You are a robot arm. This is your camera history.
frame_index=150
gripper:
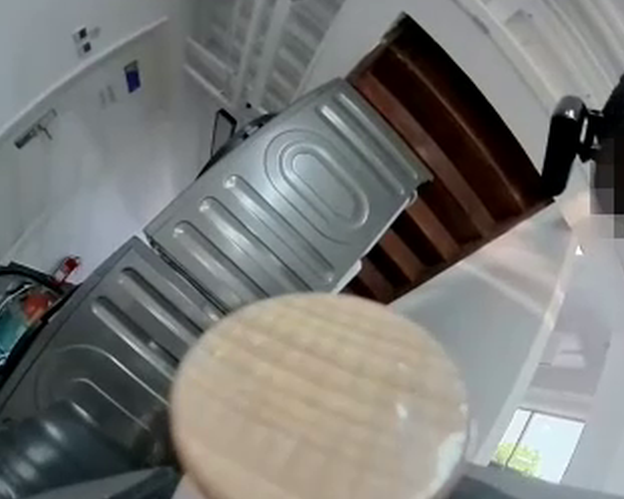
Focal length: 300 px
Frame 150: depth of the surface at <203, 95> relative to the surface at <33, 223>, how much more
0.78 m

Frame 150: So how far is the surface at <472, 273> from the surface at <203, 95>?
2.74 m

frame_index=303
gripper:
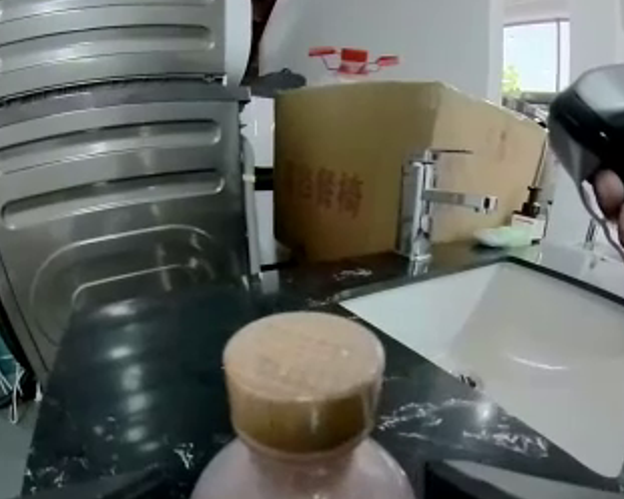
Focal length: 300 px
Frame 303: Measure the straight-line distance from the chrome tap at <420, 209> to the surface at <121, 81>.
0.54 m

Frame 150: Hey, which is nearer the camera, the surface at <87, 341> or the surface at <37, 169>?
The surface at <87, 341>

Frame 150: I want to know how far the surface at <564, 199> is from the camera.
1.34 m

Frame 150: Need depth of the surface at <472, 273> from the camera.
1.89 m

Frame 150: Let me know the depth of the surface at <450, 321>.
1.67 m

